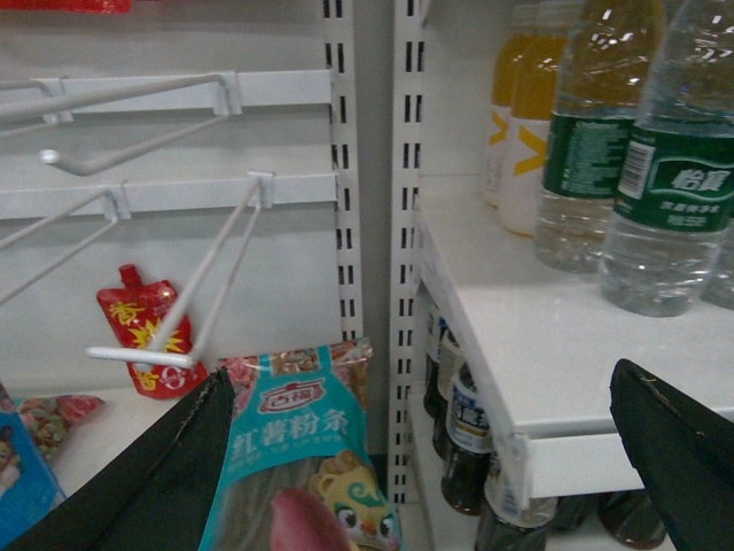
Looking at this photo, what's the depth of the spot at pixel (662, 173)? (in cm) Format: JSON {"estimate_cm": 26.3}
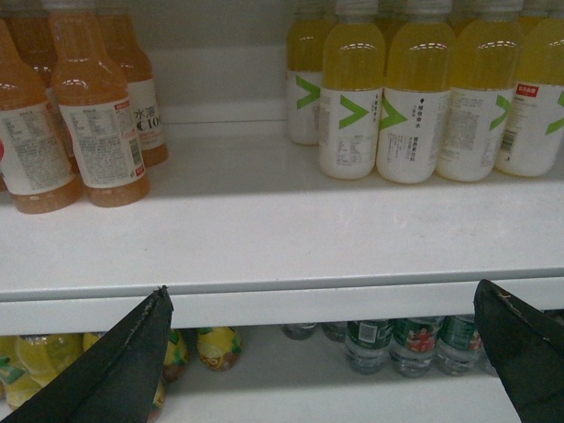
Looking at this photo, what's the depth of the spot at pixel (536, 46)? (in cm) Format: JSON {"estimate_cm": 35.8}
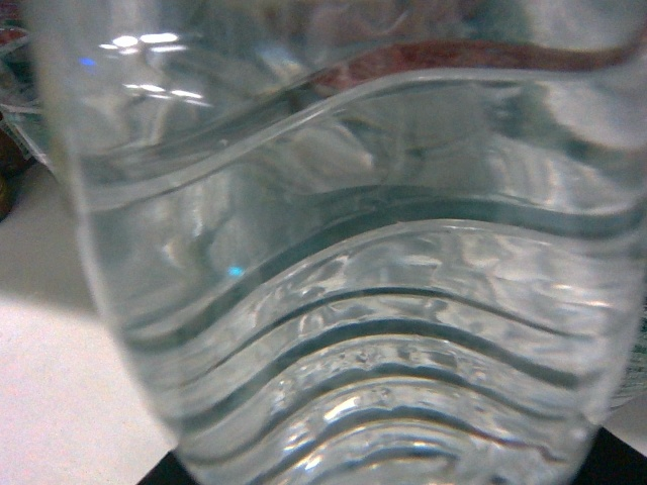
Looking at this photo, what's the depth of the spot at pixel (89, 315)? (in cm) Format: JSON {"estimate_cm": 24.3}
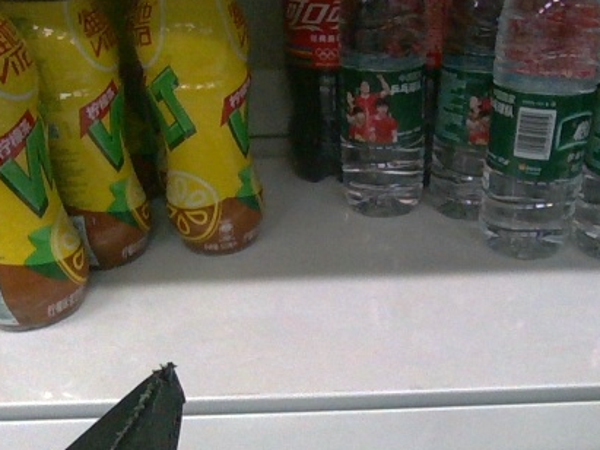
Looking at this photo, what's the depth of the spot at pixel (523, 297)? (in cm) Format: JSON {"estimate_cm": 35.3}
